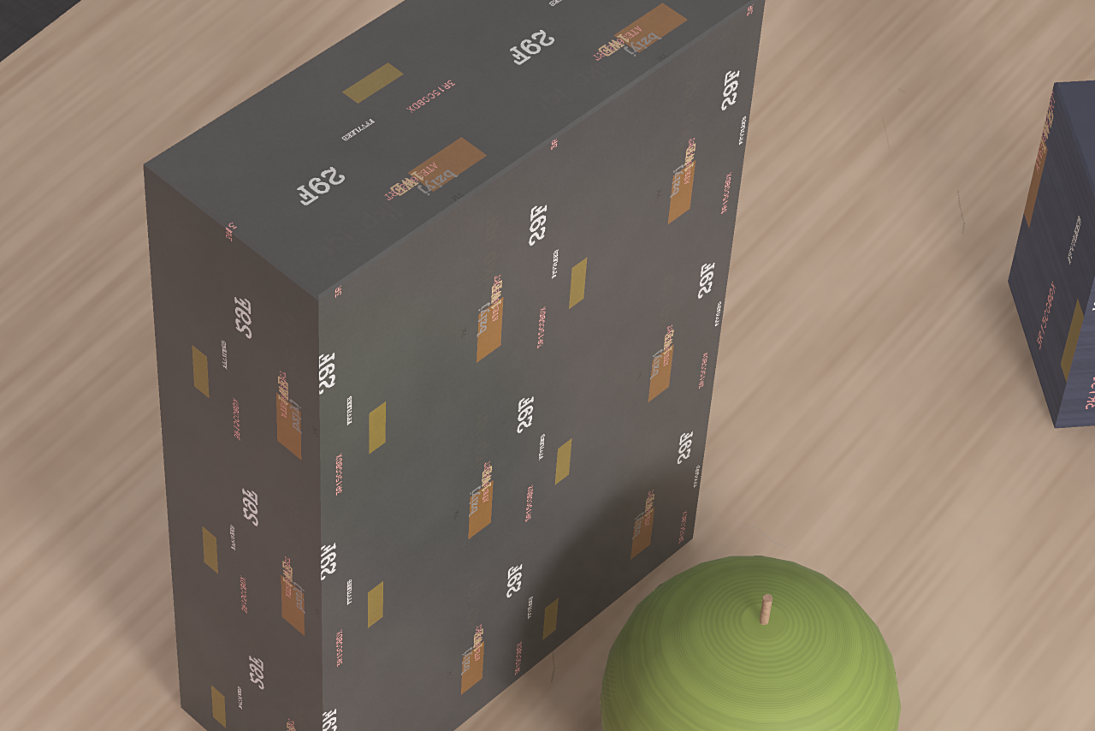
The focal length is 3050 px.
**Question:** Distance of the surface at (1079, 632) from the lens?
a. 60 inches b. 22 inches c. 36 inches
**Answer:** c

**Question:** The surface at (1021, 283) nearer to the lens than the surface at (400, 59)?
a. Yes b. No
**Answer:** b

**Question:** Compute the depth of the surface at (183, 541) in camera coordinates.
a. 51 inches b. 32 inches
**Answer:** b

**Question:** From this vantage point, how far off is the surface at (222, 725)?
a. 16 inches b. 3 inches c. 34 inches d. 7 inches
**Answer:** c

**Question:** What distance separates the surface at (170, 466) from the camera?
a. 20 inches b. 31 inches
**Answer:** b

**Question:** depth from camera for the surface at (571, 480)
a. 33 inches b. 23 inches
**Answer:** a

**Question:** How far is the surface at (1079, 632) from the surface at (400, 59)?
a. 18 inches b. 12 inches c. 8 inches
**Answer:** b

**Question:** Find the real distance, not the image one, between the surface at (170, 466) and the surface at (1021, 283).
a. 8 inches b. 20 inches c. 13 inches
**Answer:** c

